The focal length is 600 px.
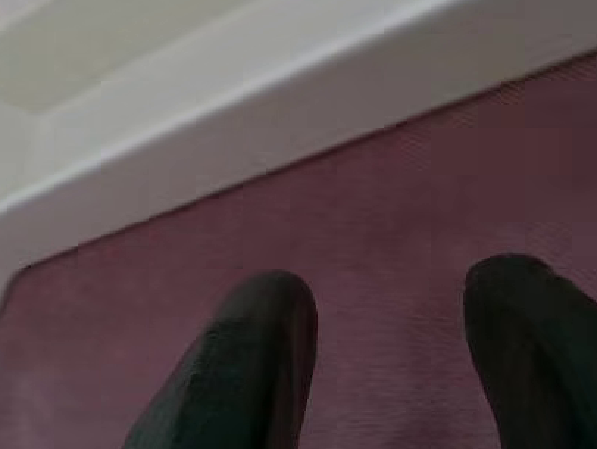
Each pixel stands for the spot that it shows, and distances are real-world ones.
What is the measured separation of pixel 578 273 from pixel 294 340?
68 millimetres

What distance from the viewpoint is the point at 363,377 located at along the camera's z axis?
0.462 feet

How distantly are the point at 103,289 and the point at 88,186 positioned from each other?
2.17 inches

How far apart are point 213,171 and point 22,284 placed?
12.5 cm

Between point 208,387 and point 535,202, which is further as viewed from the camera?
point 535,202

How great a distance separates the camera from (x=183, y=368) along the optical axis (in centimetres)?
6.9

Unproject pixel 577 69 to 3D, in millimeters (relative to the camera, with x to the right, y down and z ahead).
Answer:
(57, -31, 119)

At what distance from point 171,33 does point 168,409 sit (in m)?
0.172

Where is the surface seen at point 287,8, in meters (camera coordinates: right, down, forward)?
(-0.003, -0.063, 0.177)

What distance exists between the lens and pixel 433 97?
130mm

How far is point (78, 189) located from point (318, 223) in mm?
68

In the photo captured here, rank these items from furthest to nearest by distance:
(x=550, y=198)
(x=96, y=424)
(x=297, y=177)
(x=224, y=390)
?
(x=96, y=424), (x=297, y=177), (x=550, y=198), (x=224, y=390)

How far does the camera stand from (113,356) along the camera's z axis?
202 mm

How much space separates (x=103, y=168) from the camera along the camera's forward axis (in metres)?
0.158

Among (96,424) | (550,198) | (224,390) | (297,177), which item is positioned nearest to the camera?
(224,390)

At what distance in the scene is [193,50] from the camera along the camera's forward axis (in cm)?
20.2

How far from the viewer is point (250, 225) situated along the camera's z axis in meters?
0.169

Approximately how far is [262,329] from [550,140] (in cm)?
8.0

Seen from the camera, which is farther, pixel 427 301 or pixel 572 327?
pixel 427 301

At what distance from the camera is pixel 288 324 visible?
0.248 feet

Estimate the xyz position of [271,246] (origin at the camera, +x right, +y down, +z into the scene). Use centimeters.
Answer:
(-0.7, 0.6, 16.3)

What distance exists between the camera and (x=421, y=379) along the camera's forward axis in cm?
13.2
